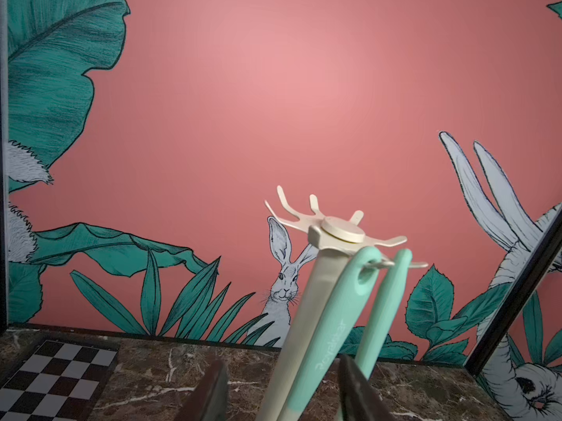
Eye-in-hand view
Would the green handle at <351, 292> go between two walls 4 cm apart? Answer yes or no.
yes
